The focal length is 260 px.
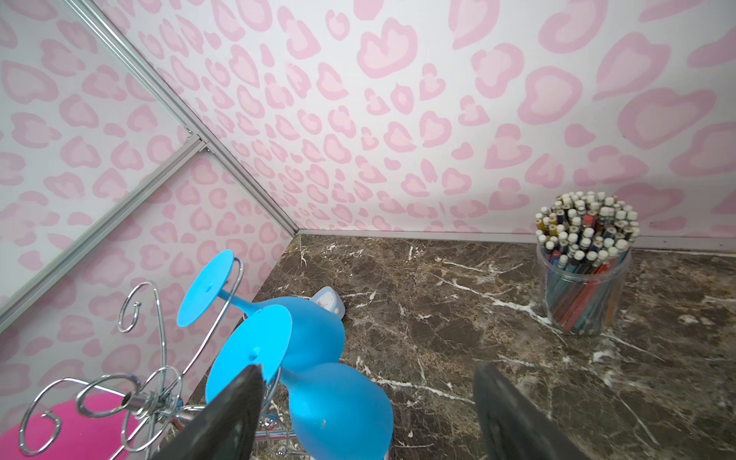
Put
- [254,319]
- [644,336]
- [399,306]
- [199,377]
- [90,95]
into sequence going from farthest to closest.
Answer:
[199,377] → [90,95] → [399,306] → [644,336] → [254,319]

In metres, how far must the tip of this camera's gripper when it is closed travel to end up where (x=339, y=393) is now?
0.16

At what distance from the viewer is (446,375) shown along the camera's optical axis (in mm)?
414

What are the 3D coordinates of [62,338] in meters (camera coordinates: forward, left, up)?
(0.552, 0.653, -0.215)

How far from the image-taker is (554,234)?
281 mm

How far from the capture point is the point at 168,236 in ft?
2.27

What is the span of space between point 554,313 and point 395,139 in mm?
366

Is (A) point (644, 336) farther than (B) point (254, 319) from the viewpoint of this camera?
Yes

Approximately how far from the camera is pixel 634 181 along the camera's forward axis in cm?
36.2

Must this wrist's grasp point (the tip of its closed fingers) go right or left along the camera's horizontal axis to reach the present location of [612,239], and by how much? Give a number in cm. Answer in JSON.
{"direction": "right", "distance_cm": 23.9}

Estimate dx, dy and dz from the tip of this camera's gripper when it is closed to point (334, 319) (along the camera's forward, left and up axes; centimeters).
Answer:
(24.9, 4.0, -6.0)

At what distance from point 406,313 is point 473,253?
17.7 cm

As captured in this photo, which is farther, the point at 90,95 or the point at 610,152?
the point at 90,95

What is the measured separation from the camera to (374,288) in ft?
1.95

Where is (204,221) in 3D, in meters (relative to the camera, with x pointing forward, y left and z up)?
(0.759, 0.474, 0.026)

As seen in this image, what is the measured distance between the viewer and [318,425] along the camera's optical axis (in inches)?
8.43

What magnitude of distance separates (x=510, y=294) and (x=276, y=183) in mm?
675

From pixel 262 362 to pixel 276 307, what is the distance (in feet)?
0.14

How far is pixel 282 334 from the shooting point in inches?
7.40

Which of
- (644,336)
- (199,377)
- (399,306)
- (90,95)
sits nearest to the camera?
(644,336)

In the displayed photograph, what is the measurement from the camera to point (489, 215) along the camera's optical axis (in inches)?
20.60

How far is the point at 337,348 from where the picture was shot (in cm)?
32.2

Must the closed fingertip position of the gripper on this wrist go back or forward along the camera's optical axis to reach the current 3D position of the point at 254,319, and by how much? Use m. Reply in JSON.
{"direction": "forward", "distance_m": 0.124}

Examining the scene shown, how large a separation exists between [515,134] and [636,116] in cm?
12.8

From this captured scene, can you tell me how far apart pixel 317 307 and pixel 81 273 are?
0.61m

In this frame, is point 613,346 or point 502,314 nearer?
point 613,346

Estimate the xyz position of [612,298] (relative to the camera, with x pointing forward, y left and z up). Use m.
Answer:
(0.300, -0.289, -0.073)
